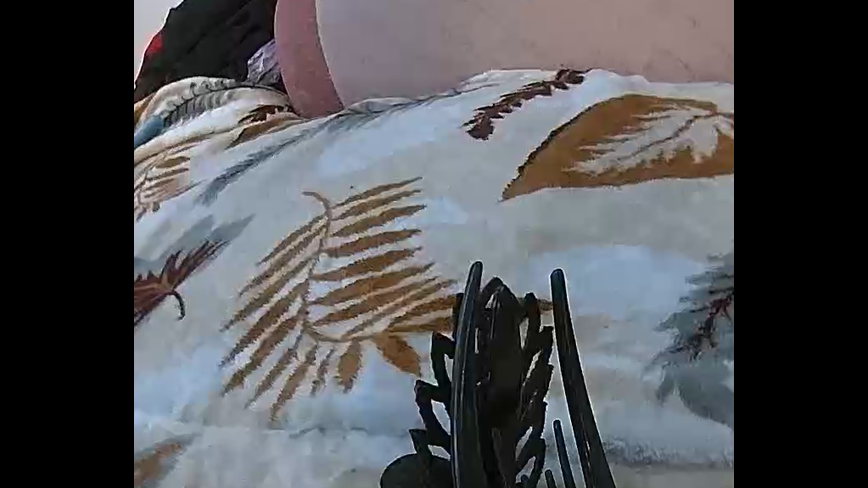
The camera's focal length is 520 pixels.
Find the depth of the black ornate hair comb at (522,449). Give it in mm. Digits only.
107
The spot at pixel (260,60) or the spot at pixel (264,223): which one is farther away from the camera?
spot at pixel (260,60)
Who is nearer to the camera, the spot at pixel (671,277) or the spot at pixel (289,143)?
spot at pixel (671,277)
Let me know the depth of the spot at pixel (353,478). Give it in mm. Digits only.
147
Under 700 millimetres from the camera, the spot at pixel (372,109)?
Yes
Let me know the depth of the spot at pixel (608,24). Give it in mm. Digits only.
372
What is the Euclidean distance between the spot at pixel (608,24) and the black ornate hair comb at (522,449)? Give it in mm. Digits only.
364
